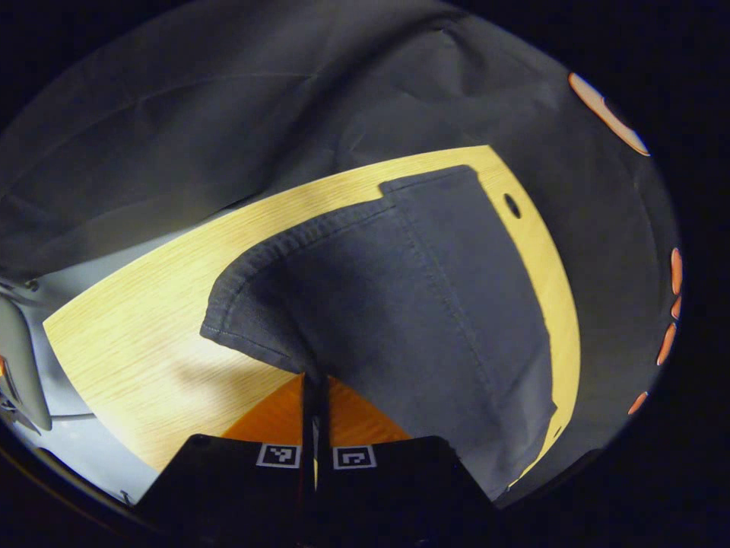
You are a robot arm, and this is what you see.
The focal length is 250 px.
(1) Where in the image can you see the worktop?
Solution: 135,357
